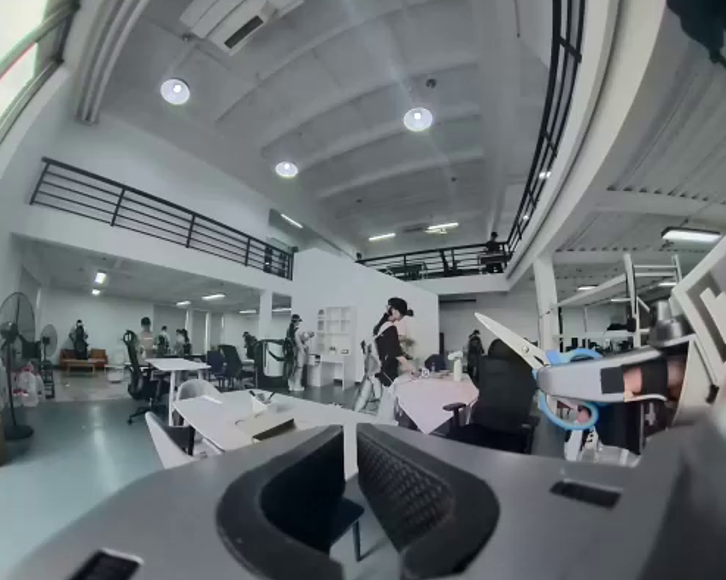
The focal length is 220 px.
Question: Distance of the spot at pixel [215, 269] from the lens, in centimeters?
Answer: 384 centimeters

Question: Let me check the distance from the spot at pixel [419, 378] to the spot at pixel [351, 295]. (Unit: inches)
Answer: 124 inches

